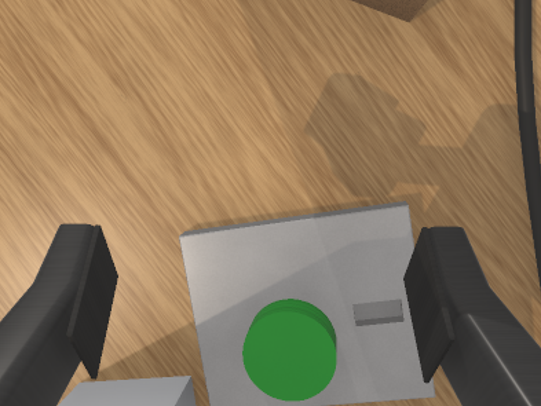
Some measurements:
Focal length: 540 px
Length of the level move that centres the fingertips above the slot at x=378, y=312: 0.06 metres
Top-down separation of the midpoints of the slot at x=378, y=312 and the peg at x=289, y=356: 0.04 metres
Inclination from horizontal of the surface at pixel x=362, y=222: 0 deg
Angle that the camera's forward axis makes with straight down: 12 deg
